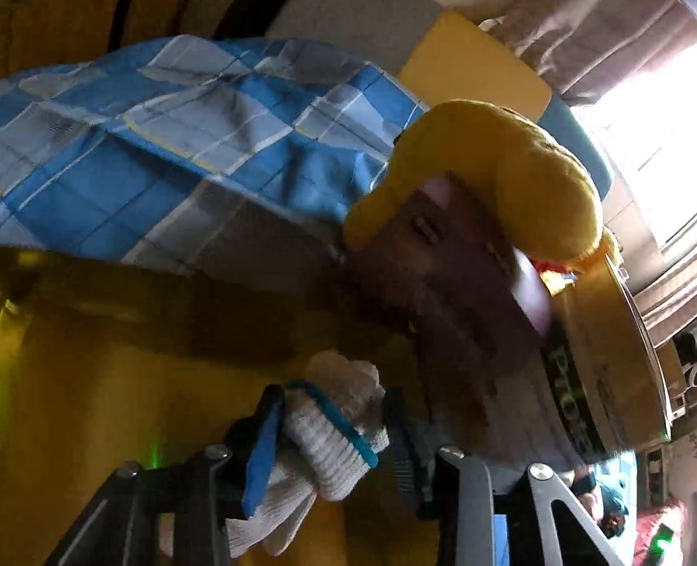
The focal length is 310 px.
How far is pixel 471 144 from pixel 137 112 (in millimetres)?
339

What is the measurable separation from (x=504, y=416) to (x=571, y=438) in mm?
45

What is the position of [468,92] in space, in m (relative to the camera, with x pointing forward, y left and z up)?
(0.644, -0.312, 0.500)

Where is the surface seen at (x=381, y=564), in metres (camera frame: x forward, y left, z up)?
(0.122, -0.022, -0.163)

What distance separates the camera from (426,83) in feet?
2.117

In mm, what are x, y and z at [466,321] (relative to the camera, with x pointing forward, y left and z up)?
(148, -60, -19)

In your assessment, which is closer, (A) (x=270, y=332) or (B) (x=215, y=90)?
(A) (x=270, y=332)

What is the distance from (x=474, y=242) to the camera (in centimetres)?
13.4

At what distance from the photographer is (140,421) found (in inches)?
4.66

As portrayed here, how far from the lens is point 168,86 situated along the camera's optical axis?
1.024ft

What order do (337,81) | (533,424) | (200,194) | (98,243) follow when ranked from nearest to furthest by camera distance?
(533,424)
(98,243)
(200,194)
(337,81)

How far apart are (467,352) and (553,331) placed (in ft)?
0.167

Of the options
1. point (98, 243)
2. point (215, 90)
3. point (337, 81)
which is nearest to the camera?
point (98, 243)

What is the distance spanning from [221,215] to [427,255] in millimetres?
161

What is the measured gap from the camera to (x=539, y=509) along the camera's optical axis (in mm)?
46

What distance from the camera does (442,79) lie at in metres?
0.635

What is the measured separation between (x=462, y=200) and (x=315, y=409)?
116mm

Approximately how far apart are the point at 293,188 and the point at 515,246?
0.665ft

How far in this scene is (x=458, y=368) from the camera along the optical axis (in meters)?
0.164

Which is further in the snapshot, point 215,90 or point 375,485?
point 215,90

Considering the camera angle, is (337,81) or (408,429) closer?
(408,429)

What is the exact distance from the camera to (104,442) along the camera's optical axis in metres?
0.102

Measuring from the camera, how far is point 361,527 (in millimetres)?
135
